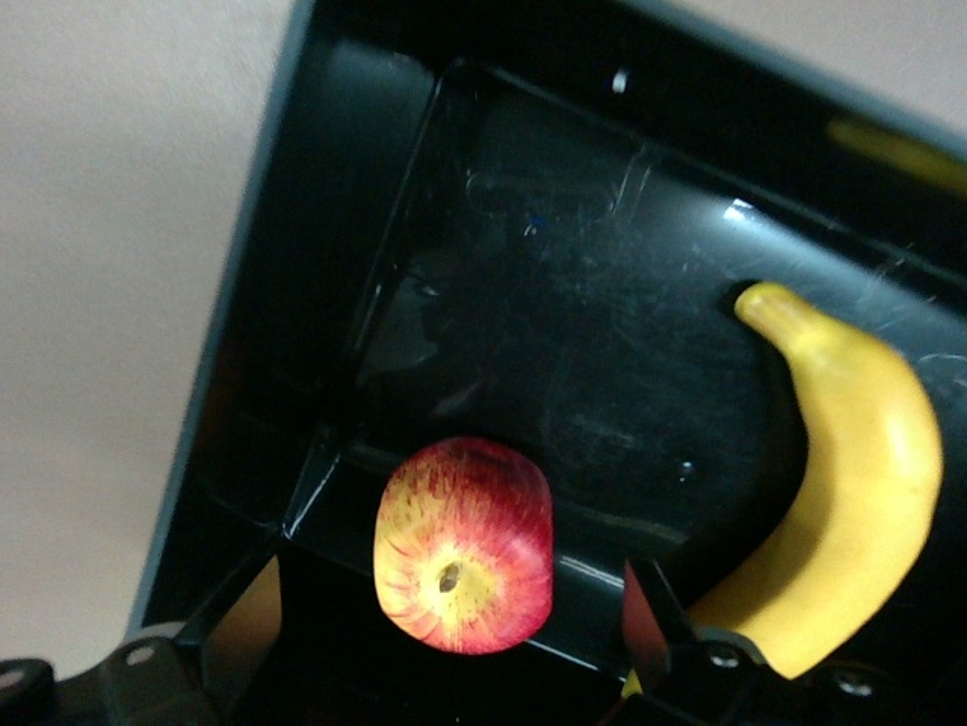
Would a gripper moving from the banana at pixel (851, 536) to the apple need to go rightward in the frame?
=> no
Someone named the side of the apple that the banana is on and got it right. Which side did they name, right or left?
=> right
